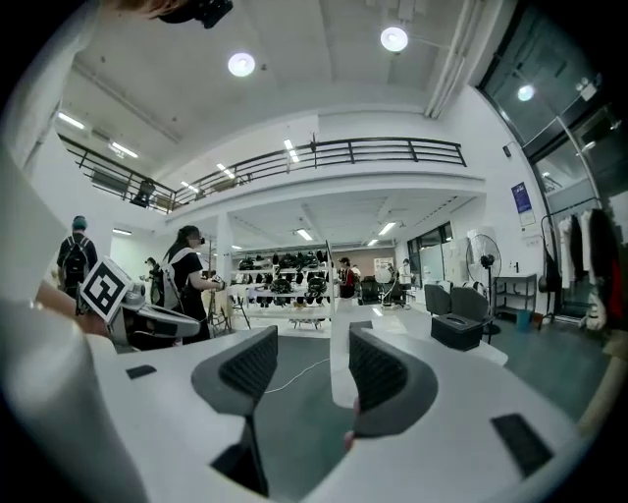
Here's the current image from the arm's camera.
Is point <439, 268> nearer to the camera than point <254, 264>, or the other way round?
Point <254, 264> is nearer.
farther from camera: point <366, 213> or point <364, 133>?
Point <366, 213>, by depth.
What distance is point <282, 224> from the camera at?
I'd say 4.23 metres.
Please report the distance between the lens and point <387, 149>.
Close to 2.38 metres.
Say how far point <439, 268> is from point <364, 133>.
Around 4.23 metres, point to point.
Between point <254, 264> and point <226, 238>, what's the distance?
My estimate is 0.79 metres.
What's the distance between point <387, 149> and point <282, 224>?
It's about 3.21 metres.
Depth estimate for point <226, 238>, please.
I'd say 2.65 metres.
